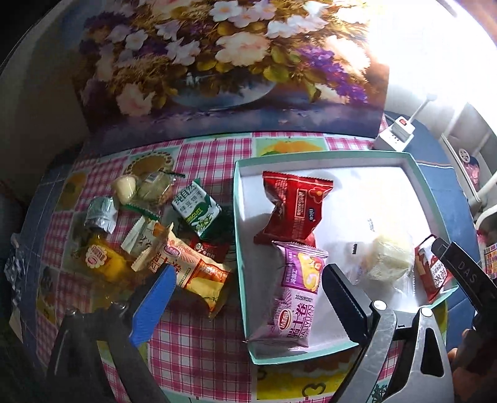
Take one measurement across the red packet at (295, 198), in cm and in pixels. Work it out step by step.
Physical size ≈ 6.8 cm
Opposite edges: (290, 241), (298, 175)
Size in the image = √((298 - 290)² + (241 - 175)²) = 66 px
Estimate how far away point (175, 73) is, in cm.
22.2
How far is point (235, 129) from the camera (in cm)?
29.9
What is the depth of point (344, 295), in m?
0.08
